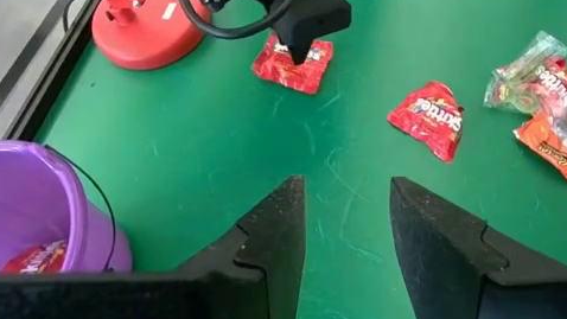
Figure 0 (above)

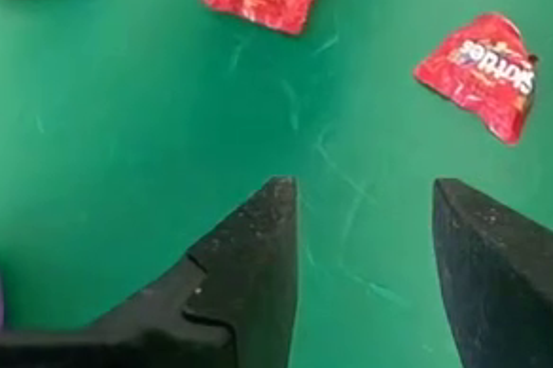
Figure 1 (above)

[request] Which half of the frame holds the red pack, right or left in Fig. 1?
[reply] Right
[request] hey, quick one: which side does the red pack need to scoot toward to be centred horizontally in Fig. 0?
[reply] Left
